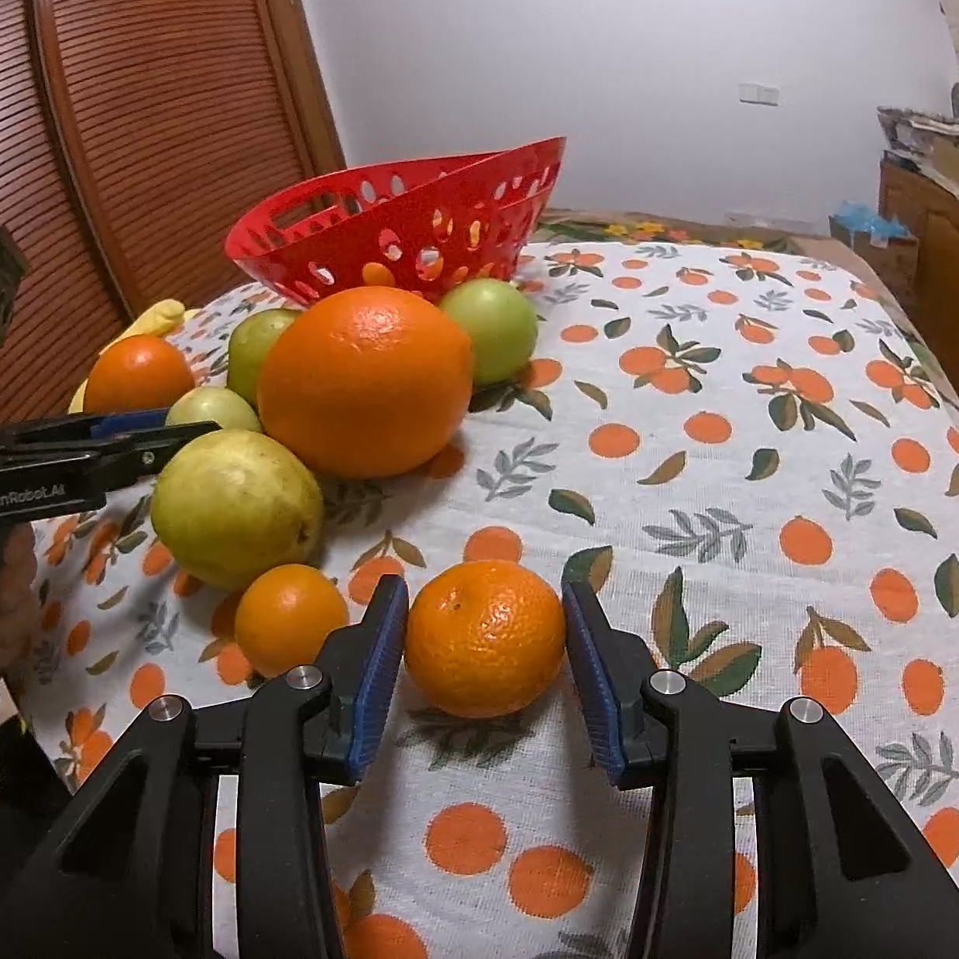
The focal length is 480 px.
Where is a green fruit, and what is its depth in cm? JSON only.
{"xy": [494, 314], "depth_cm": 20.3}
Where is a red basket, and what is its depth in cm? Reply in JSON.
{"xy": [442, 222], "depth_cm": 21.2}
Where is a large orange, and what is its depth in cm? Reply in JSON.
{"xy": [365, 386], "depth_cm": 15.4}
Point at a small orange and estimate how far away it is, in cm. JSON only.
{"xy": [292, 607], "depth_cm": 12.5}
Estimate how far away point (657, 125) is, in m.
1.52
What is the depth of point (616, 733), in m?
0.07
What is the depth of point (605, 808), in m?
0.10
